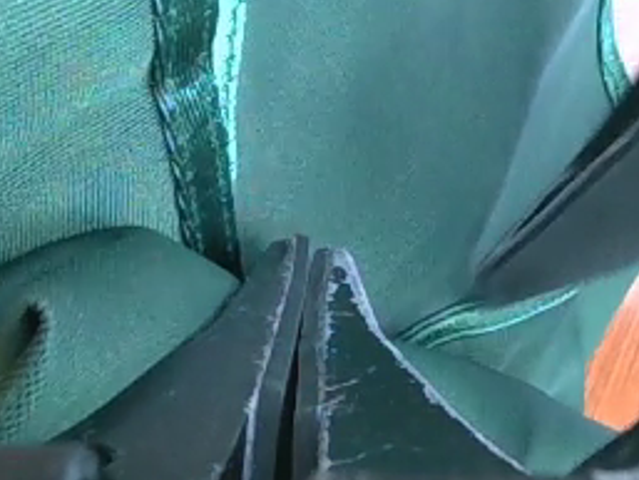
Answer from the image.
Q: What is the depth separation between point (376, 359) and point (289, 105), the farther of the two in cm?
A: Compared with point (376, 359), point (289, 105) is farther from the lens by 4.6 centimeters.
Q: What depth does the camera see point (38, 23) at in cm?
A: From the look of it, point (38, 23) is 10.2 centimeters from the camera.
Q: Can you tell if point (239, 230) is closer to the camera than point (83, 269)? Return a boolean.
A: False
